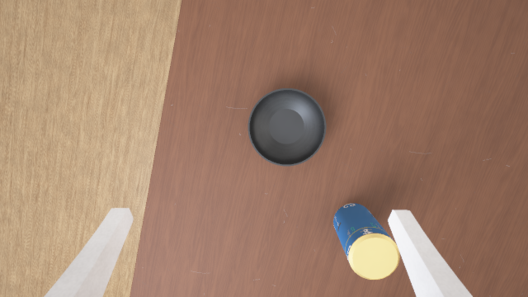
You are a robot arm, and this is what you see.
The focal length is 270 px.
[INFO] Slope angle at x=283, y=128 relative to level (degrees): 0°
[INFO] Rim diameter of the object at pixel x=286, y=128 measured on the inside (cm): 11.7cm
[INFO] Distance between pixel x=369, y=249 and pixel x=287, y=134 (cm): 21.2cm
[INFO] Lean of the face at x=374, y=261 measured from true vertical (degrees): 90°
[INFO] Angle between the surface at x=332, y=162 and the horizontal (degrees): 0°
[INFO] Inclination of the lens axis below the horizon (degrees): 81°
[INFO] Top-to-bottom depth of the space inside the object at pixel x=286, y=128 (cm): 3.2cm
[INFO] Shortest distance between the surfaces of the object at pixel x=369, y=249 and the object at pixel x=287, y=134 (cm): 10.7cm
